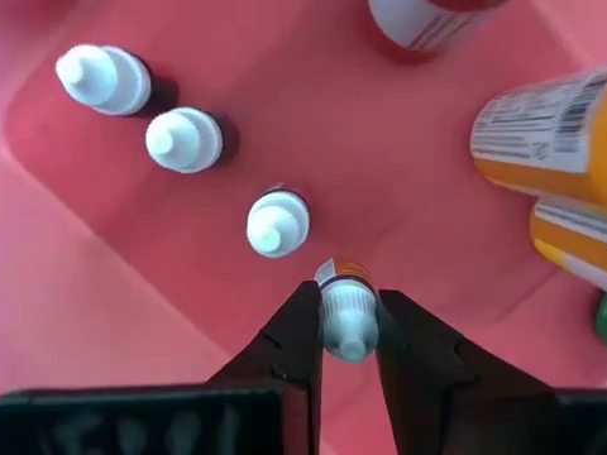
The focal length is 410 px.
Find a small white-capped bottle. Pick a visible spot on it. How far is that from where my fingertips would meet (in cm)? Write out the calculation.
Where the fingertips would meet: at (353, 303), depth ≈ 11.0 cm
Small white-capped bottle: at (105, 77), depth ≈ 9.8 cm
Forward = object depth - fingertip depth = 9.8 - 11.0 = -1.2 cm
Right of the fingertips ≈ -6.1 cm
Down from the fingertips ≈ -5.6 cm
Straight-line distance = sqrt(forward^2 + right^2 + down^2) = sqrt((-1.2)^2 + (-6.1)^2 + (-5.6)^2) = 8.4 cm
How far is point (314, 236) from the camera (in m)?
0.152
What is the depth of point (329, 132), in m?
0.143
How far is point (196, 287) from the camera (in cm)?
15.7
